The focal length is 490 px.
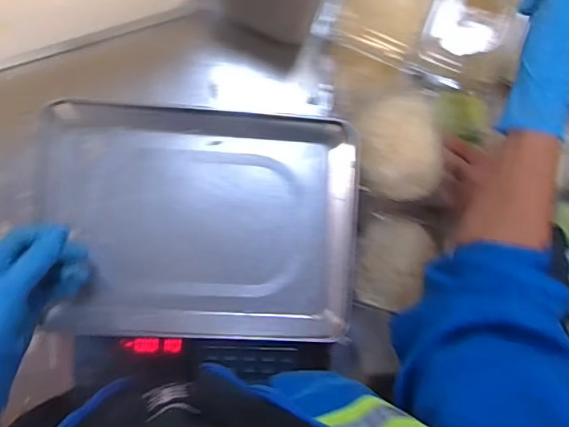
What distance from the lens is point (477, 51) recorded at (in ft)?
1.829

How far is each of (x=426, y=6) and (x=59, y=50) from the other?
450 millimetres

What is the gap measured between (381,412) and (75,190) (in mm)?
367

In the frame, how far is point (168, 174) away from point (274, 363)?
0.809 ft

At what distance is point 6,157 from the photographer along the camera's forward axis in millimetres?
602

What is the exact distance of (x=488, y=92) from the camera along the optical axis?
1.896ft

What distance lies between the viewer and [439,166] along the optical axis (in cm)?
52.3

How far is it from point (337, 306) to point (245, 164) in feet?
0.599

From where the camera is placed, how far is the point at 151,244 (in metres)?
0.532

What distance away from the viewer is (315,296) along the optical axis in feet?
1.718

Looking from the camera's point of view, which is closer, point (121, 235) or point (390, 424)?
point (390, 424)

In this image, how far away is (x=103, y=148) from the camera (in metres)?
0.509

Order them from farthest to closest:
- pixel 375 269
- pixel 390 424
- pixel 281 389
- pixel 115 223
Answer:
1. pixel 375 269
2. pixel 115 223
3. pixel 281 389
4. pixel 390 424

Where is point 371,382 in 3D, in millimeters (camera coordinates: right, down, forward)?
(110, 213, 613)

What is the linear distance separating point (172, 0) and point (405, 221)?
0.396 meters

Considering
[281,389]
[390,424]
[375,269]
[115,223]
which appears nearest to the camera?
[390,424]

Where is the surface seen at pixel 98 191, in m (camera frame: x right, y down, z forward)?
(-0.197, -0.023, 0.512)

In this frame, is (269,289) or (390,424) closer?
(390,424)

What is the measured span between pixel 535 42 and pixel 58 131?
1.480 feet

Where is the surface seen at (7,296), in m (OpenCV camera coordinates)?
(-0.227, 0.068, 0.395)

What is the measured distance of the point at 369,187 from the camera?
0.541 m

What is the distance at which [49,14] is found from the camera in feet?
1.975

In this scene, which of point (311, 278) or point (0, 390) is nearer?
point (0, 390)
